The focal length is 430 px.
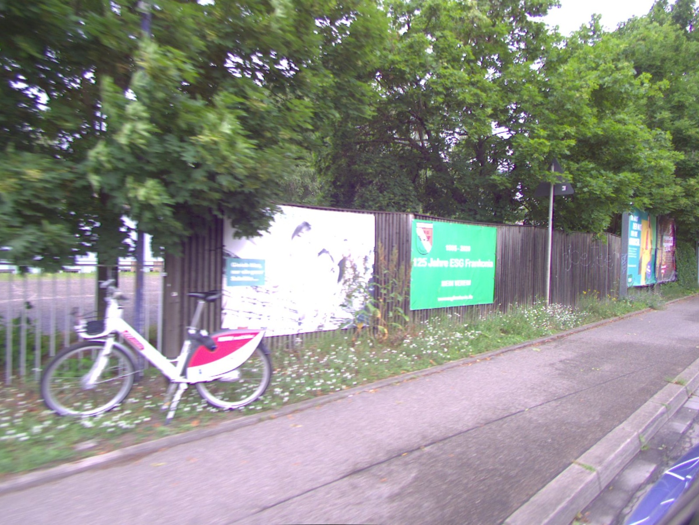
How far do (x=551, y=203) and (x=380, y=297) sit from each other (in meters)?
6.40

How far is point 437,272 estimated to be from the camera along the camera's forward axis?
7800 mm

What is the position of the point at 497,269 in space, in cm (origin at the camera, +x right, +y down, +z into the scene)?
(300, 14, 899)

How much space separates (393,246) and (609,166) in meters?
6.46

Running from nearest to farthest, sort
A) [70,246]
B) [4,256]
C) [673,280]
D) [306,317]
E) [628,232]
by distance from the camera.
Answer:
[4,256]
[70,246]
[306,317]
[628,232]
[673,280]

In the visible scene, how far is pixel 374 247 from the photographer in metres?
6.83

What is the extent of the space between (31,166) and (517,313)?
26.6ft

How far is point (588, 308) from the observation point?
10.2 m

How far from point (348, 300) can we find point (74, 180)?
11.5ft

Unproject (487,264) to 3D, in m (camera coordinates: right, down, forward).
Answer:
(2.72, 0.04, 8.71)

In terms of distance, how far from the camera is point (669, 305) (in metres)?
12.5

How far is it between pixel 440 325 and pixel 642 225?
11.1 m

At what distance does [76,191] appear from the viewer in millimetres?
3877

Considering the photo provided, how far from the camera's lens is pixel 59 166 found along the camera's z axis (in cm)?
378

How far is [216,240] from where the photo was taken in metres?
5.20

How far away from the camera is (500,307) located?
8.17 m

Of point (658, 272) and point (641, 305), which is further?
point (658, 272)

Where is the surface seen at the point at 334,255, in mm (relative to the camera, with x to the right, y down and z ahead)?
(-218, -104, 6361)

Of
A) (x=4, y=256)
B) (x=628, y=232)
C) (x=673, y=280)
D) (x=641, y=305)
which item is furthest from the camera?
(x=673, y=280)

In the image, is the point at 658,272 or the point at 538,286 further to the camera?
the point at 658,272

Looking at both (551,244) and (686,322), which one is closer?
(551,244)

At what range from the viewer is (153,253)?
419 centimetres

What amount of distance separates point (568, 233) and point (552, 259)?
0.89 m
